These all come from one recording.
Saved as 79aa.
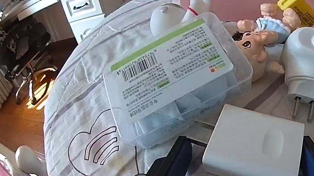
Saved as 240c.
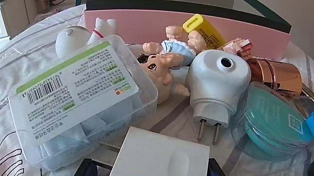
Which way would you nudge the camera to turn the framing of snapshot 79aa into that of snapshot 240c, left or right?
right
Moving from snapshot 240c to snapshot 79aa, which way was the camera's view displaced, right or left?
left
